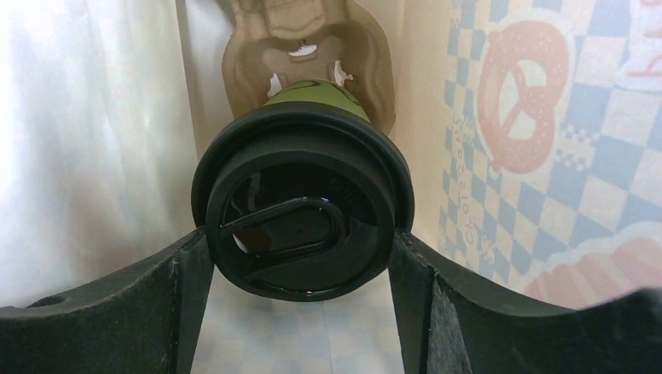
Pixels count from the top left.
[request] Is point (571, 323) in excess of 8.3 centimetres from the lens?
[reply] Nope
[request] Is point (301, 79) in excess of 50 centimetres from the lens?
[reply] Nope
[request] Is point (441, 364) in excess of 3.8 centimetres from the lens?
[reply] Yep
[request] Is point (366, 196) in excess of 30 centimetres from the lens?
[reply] Nope
